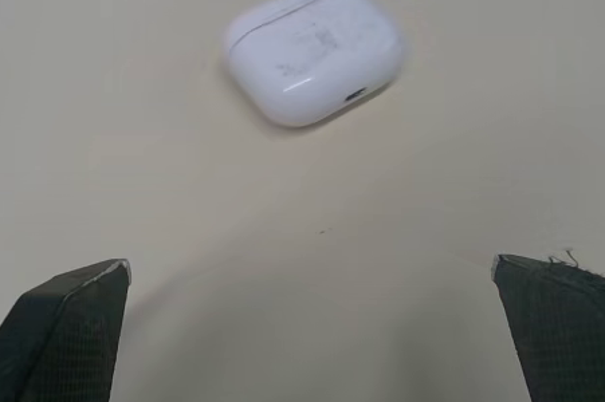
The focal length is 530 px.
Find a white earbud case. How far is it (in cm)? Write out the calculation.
Position in the image: (315, 48)
Edge pixels: (242, 88), (384, 12)
Span in pixels = √((384 − 242)² + (88 − 12)²) = 161 px
Real span ≈ 4.9 cm
Depth = focal length × real span ÷ span in pixels = 530 × 4.9 ÷ 161 = 16.1 cm
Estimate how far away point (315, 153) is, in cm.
15.5
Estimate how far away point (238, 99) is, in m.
0.164
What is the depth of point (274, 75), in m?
0.145
